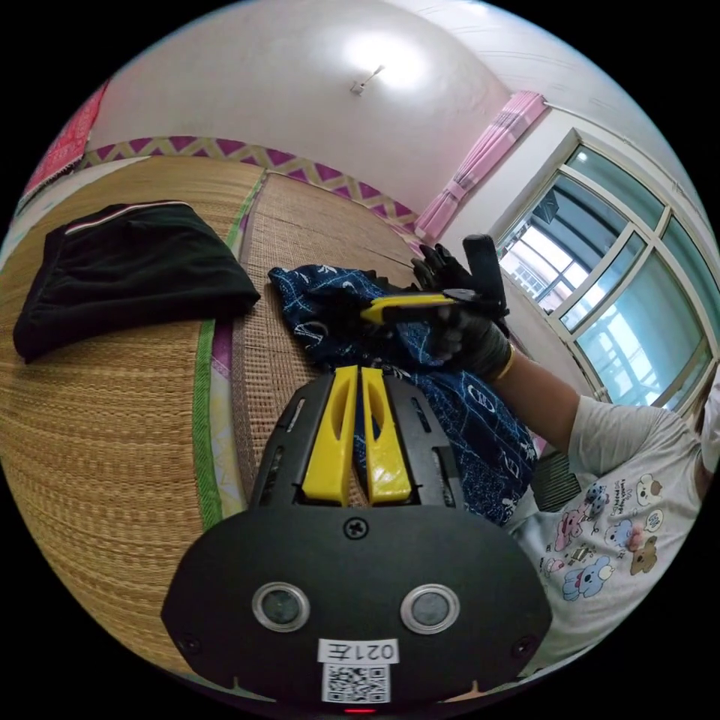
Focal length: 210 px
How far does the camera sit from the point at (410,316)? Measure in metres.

0.222 metres

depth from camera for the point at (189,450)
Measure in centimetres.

11.4 centimetres

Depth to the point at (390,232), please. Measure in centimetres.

103.4 centimetres

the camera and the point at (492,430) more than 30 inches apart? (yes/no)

no

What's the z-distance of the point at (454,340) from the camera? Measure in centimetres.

24.3 centimetres

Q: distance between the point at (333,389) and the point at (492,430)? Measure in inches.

14.0 inches

